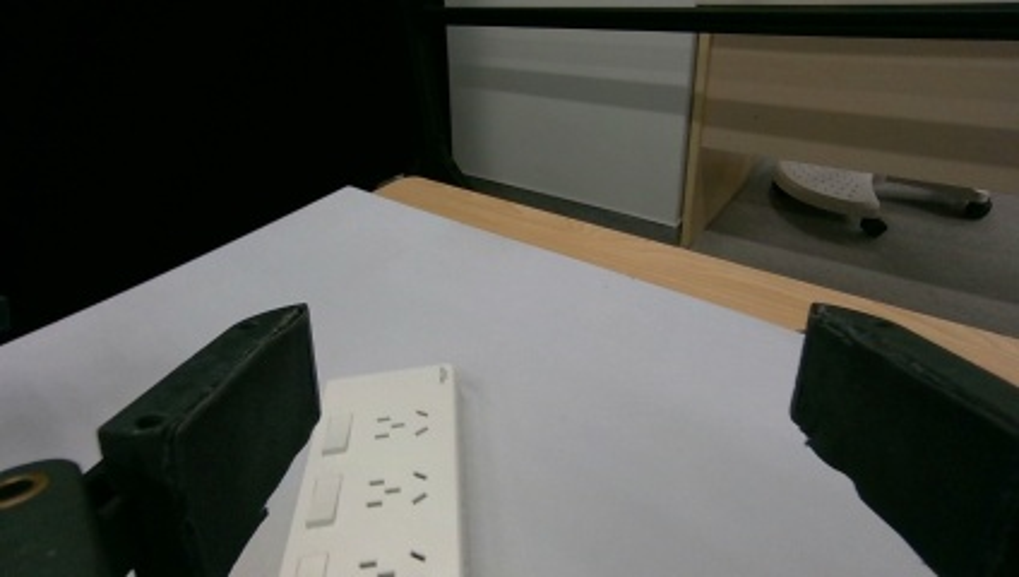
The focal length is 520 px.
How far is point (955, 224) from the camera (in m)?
1.596
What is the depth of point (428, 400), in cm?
32.1
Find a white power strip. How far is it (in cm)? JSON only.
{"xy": [376, 513], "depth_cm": 26.1}
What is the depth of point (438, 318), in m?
0.429
